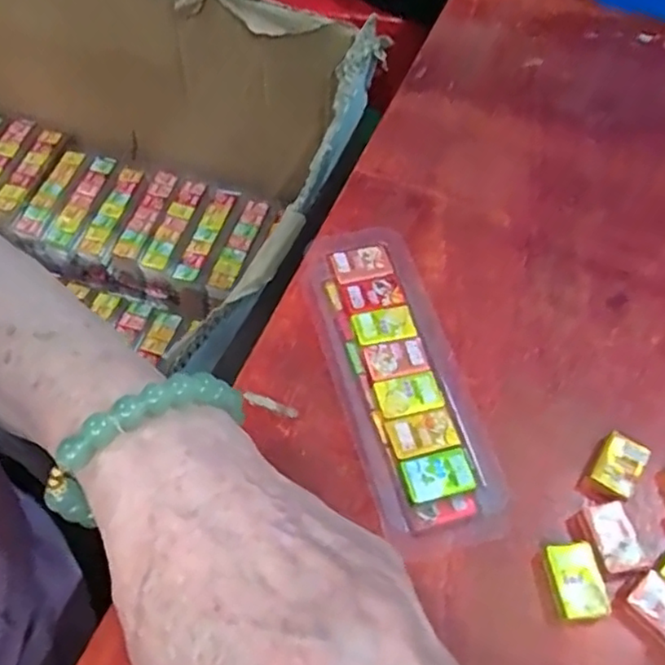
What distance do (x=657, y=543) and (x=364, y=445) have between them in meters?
0.11

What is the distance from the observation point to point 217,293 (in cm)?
64.9

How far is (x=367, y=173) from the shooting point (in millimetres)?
352

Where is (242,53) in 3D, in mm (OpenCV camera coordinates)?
(-80, -249, 586)

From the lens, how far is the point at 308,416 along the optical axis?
271 millimetres

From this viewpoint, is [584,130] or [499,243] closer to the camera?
[499,243]

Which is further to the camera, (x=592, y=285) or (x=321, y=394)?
(x=592, y=285)

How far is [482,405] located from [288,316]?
0.308 ft

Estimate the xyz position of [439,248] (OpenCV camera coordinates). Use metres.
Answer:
(0.052, -0.041, 0.321)

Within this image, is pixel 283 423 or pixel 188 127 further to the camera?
pixel 188 127

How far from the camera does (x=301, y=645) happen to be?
0.524 ft

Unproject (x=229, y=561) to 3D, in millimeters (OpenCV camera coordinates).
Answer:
(-27, 60, 172)

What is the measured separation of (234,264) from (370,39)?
10.11 inches

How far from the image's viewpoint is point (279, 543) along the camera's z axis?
18.0 centimetres

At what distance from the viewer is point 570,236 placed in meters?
0.34

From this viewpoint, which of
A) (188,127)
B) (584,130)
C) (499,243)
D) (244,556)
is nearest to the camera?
(244,556)

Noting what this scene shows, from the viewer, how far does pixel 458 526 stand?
241 mm

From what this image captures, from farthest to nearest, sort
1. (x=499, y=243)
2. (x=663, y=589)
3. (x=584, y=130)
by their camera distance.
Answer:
(x=584, y=130) → (x=499, y=243) → (x=663, y=589)

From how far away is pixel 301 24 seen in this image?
54.0cm

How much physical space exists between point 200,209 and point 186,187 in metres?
0.04

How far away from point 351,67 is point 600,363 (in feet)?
1.01

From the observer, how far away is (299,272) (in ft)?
0.98

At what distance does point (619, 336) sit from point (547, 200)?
0.09 m
